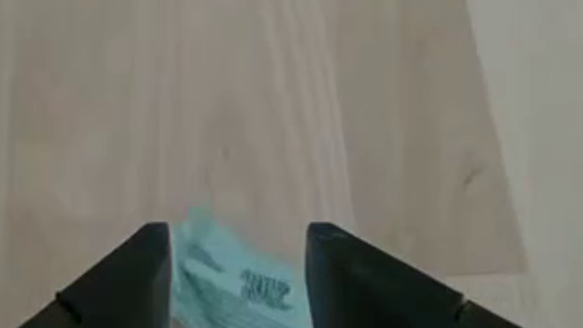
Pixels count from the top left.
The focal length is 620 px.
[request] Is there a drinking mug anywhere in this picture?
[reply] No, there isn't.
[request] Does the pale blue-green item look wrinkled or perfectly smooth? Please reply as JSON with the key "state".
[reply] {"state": "wrinkled"}
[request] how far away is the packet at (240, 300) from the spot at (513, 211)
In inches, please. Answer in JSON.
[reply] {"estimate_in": 3.3}
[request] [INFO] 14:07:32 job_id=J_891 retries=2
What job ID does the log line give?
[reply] The log line gives the job ID as J_891.
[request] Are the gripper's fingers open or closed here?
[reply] The gripper is open, with a gap between its two fingers.
